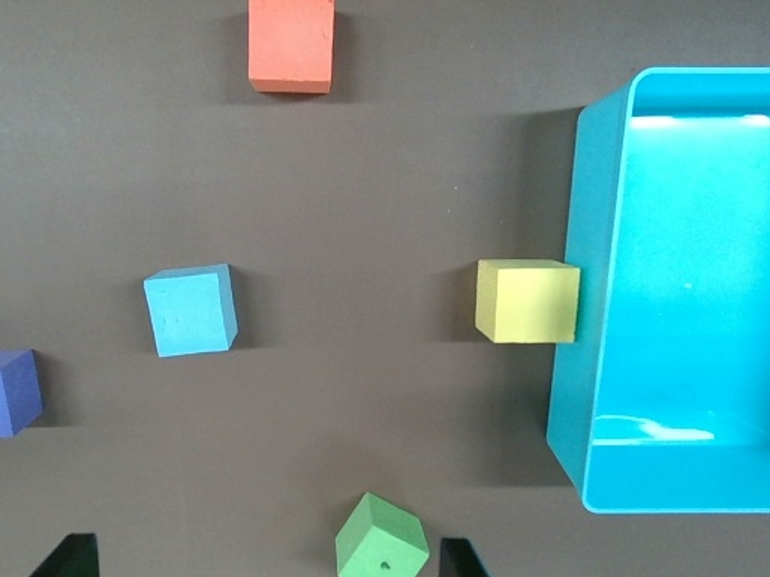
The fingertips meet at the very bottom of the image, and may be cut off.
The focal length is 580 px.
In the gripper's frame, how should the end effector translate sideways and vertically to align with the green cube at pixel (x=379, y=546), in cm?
Right 7.3 cm, down 16.0 cm
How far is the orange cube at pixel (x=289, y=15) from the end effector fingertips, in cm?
37.1 cm
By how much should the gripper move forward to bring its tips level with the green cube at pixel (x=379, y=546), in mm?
326 mm
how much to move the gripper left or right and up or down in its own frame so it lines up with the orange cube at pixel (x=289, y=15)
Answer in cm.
Left 0.2 cm, up 25.6 cm
